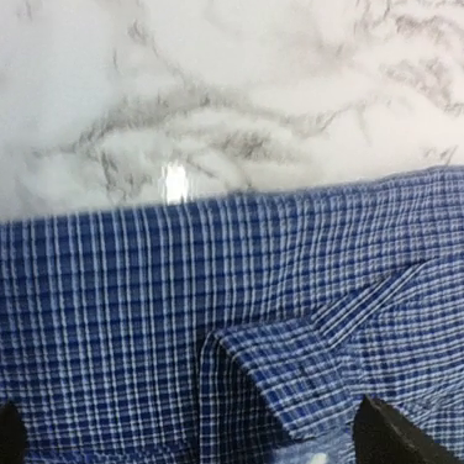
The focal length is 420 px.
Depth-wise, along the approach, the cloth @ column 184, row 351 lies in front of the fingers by 6 cm.
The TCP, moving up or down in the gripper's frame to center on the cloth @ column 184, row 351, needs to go 3 cm down.
